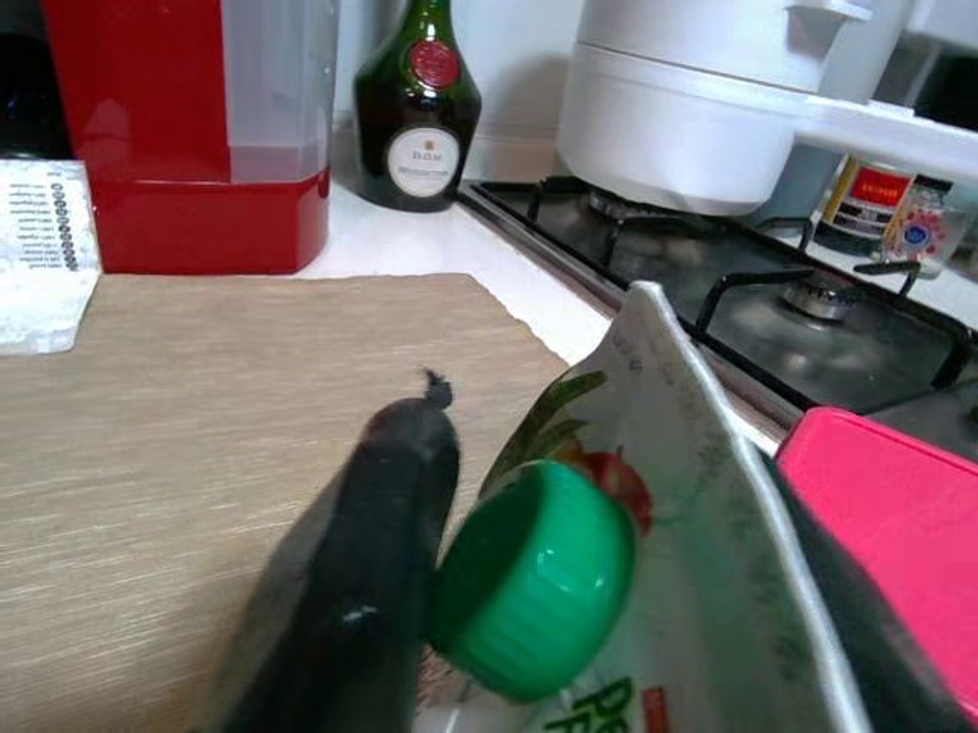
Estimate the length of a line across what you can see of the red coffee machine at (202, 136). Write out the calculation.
Actual size ≈ 12.6 cm
Opposite edges: (71, 136), (329, 136)
Apparent size = 329 − 71 = 258 px
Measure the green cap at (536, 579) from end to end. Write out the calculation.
Actual size ≈ 2.6 cm
Opposite edges: (470, 674), (599, 491)
Apparent size = √((599 − 470)² + (674 − 491)²) = 224 px
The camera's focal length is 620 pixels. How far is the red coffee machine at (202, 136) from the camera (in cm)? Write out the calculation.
Depth = focal length × actual size ÷ apparent size = 620 × 12.6 ÷ 258 = 30.3 cm
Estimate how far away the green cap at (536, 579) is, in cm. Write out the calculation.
Depth = focal length × actual size ÷ apparent size = 620 × 2.6 ÷ 224 = 7.2 cm
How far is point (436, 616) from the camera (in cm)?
7.3
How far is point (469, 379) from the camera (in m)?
0.291
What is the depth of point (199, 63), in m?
0.276
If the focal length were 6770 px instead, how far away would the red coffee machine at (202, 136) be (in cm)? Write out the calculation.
Depth = focal length × actual size ÷ apparent size = 6770 × 12.6 ÷ 258 = 330.6 cm
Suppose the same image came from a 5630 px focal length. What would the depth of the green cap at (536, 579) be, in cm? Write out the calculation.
Depth = focal length × actual size ÷ apparent size = 5630 × 2.6 ÷ 224 = 65.3 cm
